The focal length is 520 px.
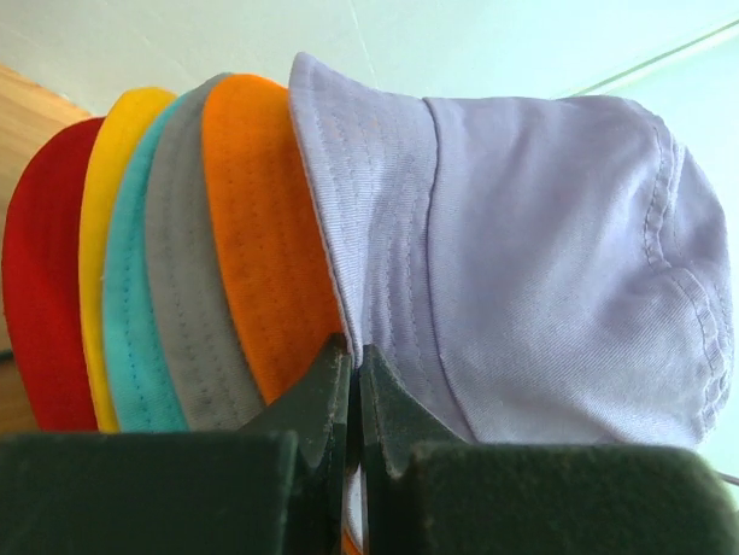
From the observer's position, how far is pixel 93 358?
0.128 meters

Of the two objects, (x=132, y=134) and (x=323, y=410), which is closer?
(x=323, y=410)

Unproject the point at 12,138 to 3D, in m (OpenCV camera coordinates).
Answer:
(-0.225, -0.088, 0.321)

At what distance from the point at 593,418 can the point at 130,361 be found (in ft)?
0.411

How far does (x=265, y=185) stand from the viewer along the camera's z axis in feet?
0.448

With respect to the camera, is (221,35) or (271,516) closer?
(271,516)

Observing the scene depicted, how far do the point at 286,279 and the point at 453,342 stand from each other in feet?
0.163

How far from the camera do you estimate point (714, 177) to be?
88.4 cm

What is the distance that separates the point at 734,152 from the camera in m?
0.880

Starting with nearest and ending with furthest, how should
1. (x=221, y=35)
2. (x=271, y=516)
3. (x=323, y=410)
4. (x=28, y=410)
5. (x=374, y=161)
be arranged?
1. (x=271, y=516)
2. (x=323, y=410)
3. (x=374, y=161)
4. (x=28, y=410)
5. (x=221, y=35)

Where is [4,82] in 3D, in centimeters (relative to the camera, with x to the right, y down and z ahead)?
(-24.0, -12.8, 33.5)

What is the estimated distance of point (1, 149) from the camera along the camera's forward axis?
307 millimetres

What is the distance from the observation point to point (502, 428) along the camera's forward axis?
145 mm

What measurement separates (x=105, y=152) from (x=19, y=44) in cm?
26.6

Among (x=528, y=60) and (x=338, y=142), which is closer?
(x=338, y=142)

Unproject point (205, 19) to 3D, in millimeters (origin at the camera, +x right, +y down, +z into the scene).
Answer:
(-122, -191, 385)

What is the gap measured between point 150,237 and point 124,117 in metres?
0.047

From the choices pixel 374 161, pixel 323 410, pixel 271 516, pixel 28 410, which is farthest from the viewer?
pixel 28 410

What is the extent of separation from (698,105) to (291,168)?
38.80 inches

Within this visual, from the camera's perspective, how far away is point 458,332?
14.5 cm

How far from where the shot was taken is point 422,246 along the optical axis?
0.152 meters

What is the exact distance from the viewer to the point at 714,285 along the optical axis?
0.168m

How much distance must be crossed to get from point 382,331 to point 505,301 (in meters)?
0.038
